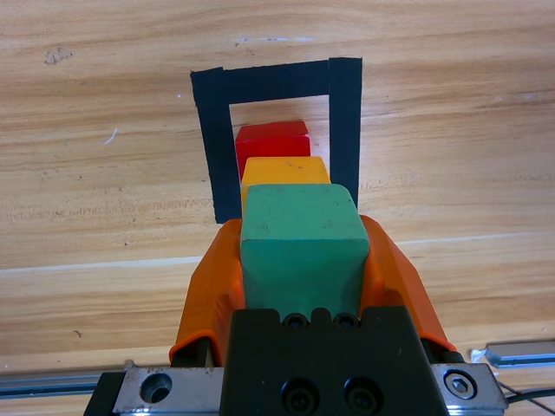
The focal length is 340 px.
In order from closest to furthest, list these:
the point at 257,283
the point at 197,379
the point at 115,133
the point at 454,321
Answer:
1. the point at 197,379
2. the point at 257,283
3. the point at 115,133
4. the point at 454,321

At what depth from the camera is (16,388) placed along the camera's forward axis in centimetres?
30.6

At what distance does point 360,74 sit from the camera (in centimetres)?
20.5

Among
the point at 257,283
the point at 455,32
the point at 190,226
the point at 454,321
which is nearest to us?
the point at 257,283

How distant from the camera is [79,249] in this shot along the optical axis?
25.7 centimetres

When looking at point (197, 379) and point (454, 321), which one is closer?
point (197, 379)

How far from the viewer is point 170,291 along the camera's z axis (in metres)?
0.28

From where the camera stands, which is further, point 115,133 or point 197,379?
point 115,133

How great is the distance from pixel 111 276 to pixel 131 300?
0.086ft

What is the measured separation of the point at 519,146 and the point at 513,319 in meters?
0.16

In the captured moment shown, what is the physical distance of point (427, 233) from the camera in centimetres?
25.3

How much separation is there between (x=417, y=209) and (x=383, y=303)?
166mm

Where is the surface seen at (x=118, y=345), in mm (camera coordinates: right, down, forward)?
(-141, 120, 301)

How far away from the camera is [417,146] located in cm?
22.5

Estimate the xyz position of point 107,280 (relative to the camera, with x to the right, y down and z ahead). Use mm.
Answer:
(-134, 56, 270)

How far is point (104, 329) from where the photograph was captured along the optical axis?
0.961ft

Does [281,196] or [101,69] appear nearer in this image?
[281,196]

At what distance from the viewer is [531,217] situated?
24.8 cm

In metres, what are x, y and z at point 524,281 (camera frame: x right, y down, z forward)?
(0.201, 0.057, 0.274)

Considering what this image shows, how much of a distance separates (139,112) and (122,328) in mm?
188

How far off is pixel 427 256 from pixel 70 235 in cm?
27.0

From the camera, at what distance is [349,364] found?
0.07 m

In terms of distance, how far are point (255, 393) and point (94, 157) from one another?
21.4cm
